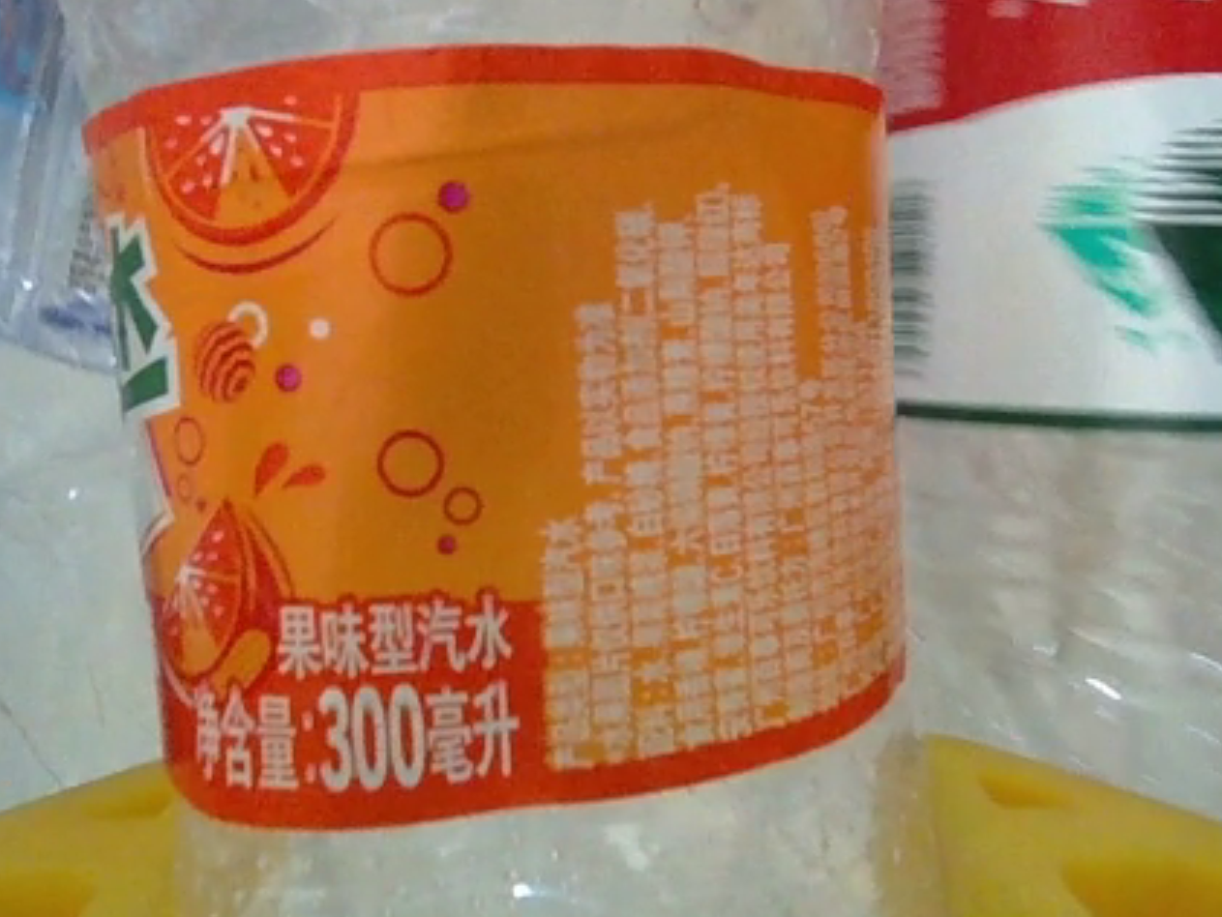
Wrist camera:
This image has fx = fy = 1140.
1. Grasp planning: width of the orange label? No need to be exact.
2 in
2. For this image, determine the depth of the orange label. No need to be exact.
2 in
